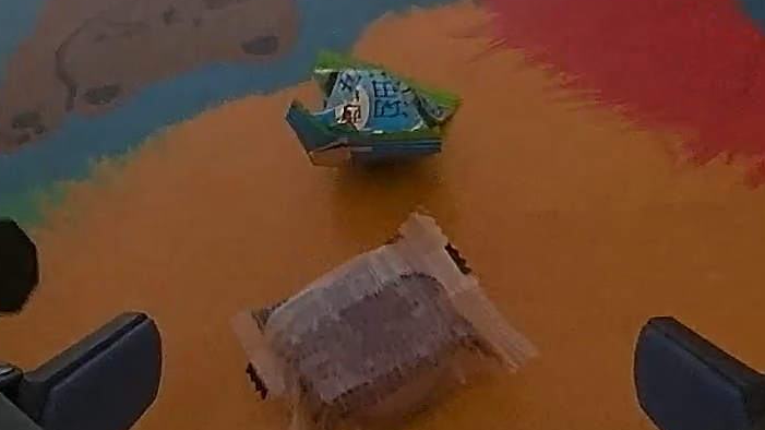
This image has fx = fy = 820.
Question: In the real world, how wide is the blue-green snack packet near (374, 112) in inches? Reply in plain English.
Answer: Edge to edge, the blue-green snack packet near (374, 112) spans 1.2 inches.

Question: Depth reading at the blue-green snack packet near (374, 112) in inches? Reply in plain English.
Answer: The blue-green snack packet near (374, 112) lies at roughly 9.4 inches from the camera.

